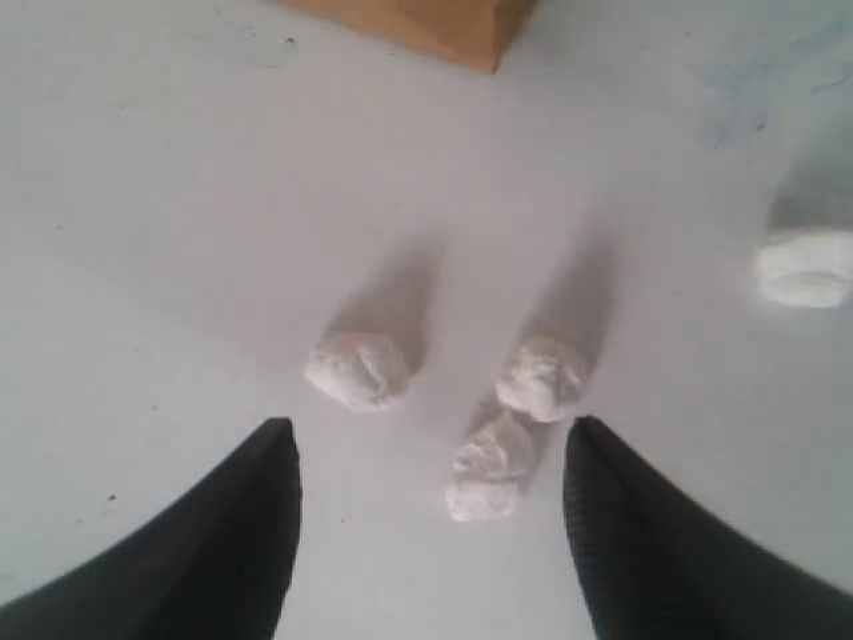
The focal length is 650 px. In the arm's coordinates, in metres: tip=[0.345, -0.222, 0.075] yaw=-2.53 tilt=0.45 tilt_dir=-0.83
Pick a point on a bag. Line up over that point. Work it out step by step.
Bag: pixel (467, 32)
Going straight down, the gripper lands at: (443, 427)
Offset right in the image ≈ 0.006 m
Offset up in the image ≈ 0.099 m
Image right, in the arm's axes = (cos(yaw), sin(yaw)) = (cos(-2.53), sin(-2.53)) = (-0.819, -0.574)
Image up, in the arm's axes = (-sin(yaw), cos(yaw)) = (0.574, -0.819)
Move = offset right * image right + offset up * image up = 0.006 * (-0.819, -0.574) + 0.099 * (0.574, -0.819) = (0.052, -0.085) m
Goal = tip + move = (0.345, -0.222) + (0.052, -0.085) = (0.397, -0.307) m
Distance to move = sqrt(0.052^2 + (-0.085)^2) = 0.100 m
Already lined up (within 0.02 m)? 0.100 >= 0.02, so no
